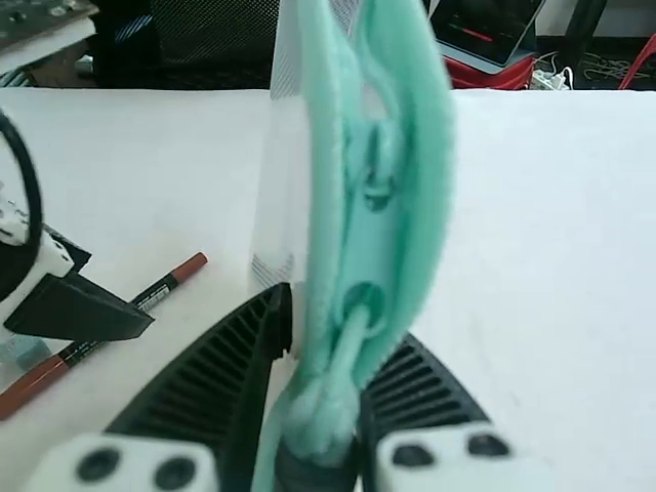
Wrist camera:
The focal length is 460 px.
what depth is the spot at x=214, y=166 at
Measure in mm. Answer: approx. 427 millimeters
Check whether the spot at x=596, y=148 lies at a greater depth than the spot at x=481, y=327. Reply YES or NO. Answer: YES
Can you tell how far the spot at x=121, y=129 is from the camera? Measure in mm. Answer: approx. 471 millimeters
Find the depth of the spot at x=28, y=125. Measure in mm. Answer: approx. 472 millimeters
